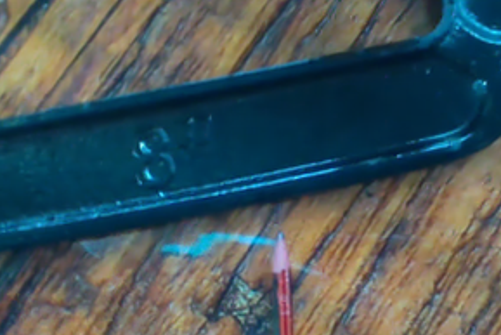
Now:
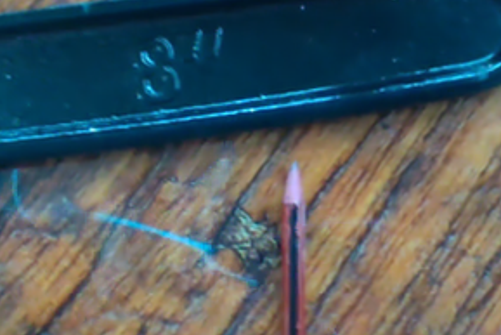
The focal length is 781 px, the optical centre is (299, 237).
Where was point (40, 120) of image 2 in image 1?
[51, 208]
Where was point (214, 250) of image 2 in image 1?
[215, 318]
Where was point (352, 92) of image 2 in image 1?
[335, 167]
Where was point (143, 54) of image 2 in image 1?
[141, 144]
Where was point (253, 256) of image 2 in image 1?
[252, 321]
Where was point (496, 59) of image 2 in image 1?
[468, 129]
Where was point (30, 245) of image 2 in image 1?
[48, 320]
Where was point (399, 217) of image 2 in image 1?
[387, 279]
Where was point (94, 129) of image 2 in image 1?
[100, 214]
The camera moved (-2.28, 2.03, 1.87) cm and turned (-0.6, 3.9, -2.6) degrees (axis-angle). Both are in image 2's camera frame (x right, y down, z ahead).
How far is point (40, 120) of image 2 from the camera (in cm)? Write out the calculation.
In image 1: (51, 208)
Lens distortion: small
With the camera's turn undone = (51, 208) rotated by (0.6, -3.9, 2.6) degrees = (-7, 186)
Parallax in y = 186 - 120 = 66 px
Pixels from centre = 186 - 237 = -51 px
Depth = (focal length * move down - pixels from centre * move ahead) / parallax = (781 * 2.03 - (-51) * 1.87) / 66 = (1585.43 - (-95.37)) / 66 = 1680.8 / 66 = 25.5 cm
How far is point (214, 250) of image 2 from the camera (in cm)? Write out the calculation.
In image 1: (215, 318)
Lens distortion: small
With the camera's turn undone = (215, 318) rotated by (0.6, -3.9, 2.6) degrees = (157, 305)
Parallax in x = 157 - 214 = -57 px
Pixels from centre = 157 - 299 = -142 px
Depth = (focal length * move right - pixels from centre * move ahead) / parallax = (781 * (-2.28) - (-142) * 1.87) / (-57) = (-1780.68 - (-265.54)) / (-57) = -1515.14 / (-57) = 26.6 cm
